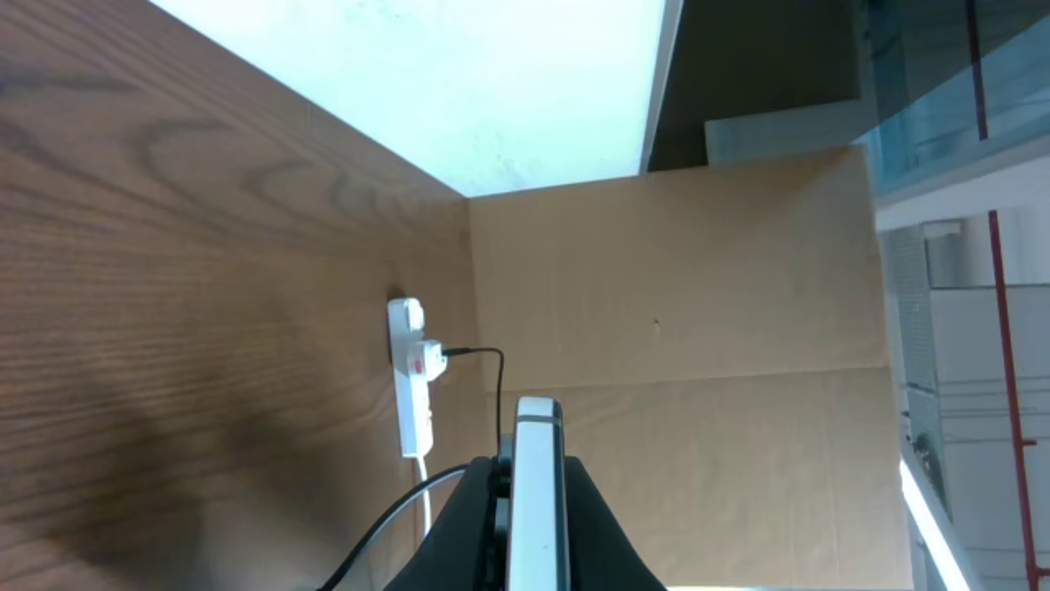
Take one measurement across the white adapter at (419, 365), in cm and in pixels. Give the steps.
True span ≈ 20.5 cm
Edge pixels: (413, 299), (428, 451)
Apparent span = √((428 - 413)² + (451 - 299)²) = 153 px
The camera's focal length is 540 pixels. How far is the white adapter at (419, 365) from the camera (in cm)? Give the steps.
Depth = focal length × true span / apparent span = 540 × 20.5 / 153 = 72.4 cm
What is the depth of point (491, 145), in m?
0.733
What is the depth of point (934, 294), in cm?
280.3
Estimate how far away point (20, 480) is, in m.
0.258
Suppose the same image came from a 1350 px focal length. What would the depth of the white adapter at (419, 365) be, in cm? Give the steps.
Depth = focal length × true span / apparent span = 1350 × 20.5 / 153 = 180.9 cm
